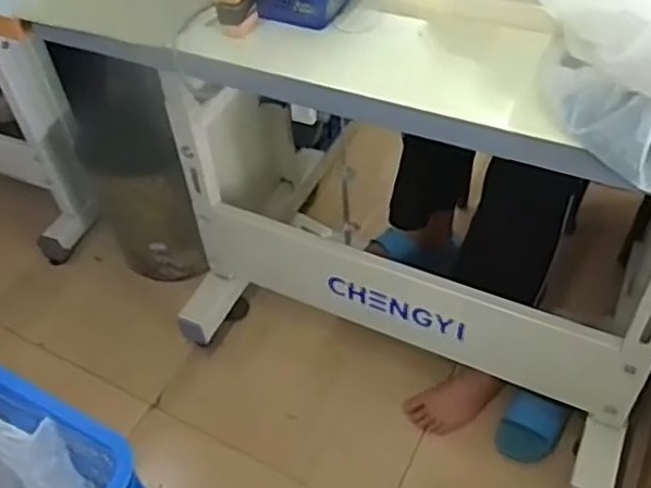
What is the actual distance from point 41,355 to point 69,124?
21.47 inches

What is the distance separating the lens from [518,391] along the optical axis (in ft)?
4.229

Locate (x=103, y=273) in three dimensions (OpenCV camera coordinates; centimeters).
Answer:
(-56.4, 7.3, 172.3)

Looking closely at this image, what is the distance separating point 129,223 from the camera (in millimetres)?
1412

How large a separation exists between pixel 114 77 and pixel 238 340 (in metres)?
0.681

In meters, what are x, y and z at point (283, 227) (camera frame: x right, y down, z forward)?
(-0.085, -0.033, 1.354)

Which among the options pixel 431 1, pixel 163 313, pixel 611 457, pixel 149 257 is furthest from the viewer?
pixel 163 313

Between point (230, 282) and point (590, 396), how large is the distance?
69.3cm

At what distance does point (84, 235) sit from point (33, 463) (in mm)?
1059

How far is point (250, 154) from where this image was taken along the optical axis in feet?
4.584

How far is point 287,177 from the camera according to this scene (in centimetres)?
154.5

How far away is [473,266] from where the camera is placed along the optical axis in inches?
47.80

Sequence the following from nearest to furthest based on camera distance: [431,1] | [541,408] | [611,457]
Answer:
[431,1]
[611,457]
[541,408]

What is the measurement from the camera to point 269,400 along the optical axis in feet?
4.574

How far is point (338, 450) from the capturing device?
4.283 ft

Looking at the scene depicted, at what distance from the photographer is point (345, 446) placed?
1.306 meters

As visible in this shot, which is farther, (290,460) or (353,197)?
(353,197)

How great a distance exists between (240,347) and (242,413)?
5.28 inches

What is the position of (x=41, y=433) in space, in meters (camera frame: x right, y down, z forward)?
(-0.292, 0.194, 0.703)

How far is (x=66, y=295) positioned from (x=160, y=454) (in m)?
0.535

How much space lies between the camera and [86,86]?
1.531 metres

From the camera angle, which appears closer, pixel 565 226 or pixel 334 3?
pixel 334 3

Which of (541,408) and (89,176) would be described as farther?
(89,176)
